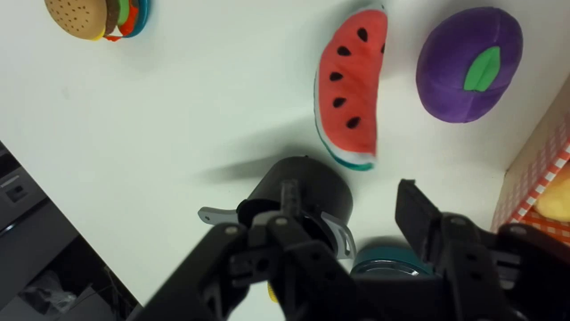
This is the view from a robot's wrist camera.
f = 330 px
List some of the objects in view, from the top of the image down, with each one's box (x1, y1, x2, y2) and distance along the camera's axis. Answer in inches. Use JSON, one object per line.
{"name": "toy hamburger", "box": [45, 0, 148, 41], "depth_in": 12.8}
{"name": "purple plum plush toy", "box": [416, 7, 523, 123], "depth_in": 8.5}
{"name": "red checkered basket", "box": [491, 113, 570, 246], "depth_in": 9.1}
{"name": "black pot", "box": [199, 156, 355, 258], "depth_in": 12.8}
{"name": "teal container", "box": [350, 237, 433, 278], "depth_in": 15.4}

